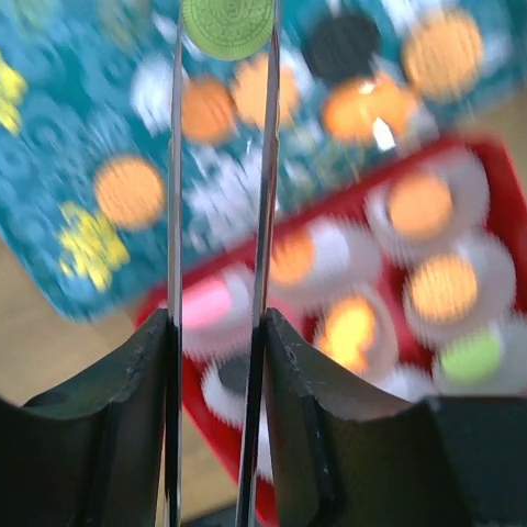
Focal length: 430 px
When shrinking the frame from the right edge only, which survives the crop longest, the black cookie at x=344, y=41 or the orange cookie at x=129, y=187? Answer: the orange cookie
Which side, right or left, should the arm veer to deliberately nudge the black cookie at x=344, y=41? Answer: right
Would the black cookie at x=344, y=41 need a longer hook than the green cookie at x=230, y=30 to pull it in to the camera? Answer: yes
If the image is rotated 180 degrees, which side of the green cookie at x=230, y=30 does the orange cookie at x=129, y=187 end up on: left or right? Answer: right
